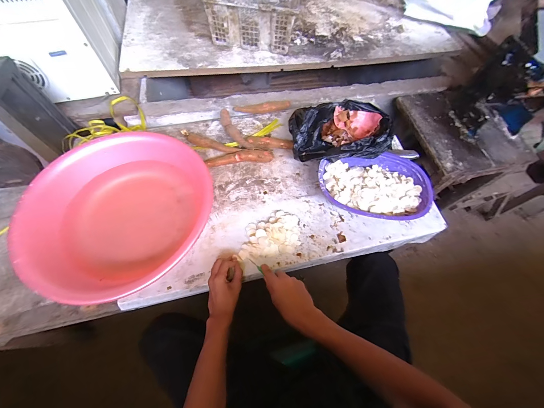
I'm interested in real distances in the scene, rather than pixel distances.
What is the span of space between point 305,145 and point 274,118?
0.718 ft

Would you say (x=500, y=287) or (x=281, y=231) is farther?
(x=500, y=287)

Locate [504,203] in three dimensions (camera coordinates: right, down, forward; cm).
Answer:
(122.0, -0.4, 121.6)

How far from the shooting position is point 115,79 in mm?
801

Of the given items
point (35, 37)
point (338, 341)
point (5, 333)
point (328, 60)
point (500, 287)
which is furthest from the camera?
point (500, 287)

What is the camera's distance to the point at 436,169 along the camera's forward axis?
2.611 ft

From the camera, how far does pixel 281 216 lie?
640 millimetres

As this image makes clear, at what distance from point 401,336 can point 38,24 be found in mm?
1181

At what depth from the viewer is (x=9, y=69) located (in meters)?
0.569

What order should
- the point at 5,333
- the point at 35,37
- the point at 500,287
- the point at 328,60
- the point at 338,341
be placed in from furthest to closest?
the point at 500,287 → the point at 328,60 → the point at 35,37 → the point at 5,333 → the point at 338,341

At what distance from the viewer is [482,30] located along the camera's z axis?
102.7 centimetres

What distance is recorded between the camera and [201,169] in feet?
1.879

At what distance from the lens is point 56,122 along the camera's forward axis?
69.2cm

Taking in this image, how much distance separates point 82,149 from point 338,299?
1.143m

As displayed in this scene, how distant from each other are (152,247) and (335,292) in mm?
879

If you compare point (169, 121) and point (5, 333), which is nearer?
point (5, 333)

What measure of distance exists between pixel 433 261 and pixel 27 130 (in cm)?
171.1

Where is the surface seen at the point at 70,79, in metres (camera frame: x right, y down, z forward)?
(-0.627, -0.387, 0.723)

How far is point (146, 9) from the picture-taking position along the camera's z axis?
3.345 ft

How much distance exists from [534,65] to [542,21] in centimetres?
17.8

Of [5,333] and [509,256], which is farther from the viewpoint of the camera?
[509,256]

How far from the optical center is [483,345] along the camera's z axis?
1.256 meters

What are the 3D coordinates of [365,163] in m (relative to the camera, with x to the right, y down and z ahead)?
(0.288, -0.123, 0.715)
